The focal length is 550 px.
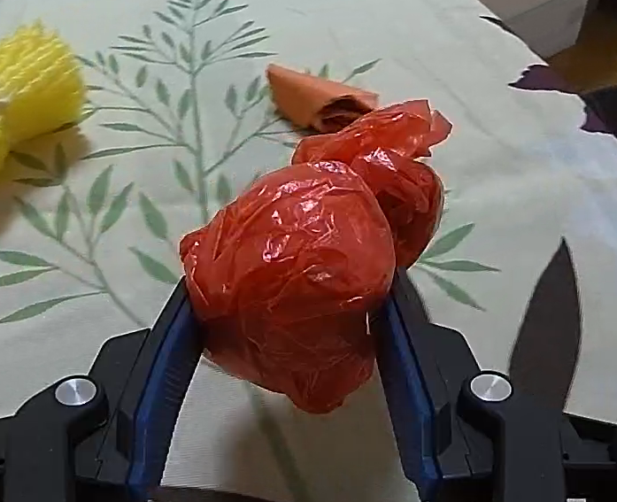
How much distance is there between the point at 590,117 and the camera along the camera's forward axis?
25.6 centimetres

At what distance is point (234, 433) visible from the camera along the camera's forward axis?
0.151 metres

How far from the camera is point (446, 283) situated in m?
0.186

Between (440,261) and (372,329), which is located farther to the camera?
(440,261)

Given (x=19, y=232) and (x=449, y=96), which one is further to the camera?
(x=449, y=96)

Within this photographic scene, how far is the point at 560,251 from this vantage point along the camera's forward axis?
0.648 feet

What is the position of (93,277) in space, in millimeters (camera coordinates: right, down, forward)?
(-75, 11, 181)

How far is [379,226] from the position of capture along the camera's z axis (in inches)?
4.21

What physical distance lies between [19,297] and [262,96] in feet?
0.468

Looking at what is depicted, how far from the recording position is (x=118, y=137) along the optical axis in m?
0.225

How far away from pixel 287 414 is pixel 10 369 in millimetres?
90

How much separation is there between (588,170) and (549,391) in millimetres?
118

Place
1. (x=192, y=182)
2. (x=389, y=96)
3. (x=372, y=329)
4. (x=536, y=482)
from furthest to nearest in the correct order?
(x=389, y=96), (x=192, y=182), (x=372, y=329), (x=536, y=482)

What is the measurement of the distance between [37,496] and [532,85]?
287mm

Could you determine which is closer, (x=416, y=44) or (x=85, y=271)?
(x=85, y=271)

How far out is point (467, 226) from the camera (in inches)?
8.01

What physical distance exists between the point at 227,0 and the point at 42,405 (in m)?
0.298

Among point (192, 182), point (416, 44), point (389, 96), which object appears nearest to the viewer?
point (192, 182)

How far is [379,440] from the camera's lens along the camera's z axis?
15.1 cm

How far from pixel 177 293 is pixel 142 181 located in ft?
0.383

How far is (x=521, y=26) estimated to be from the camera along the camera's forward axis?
3.927ft

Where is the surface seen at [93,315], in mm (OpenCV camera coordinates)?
(-71, 23, 171)

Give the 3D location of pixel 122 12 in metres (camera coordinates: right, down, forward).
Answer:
(-0.116, -0.145, 0.300)
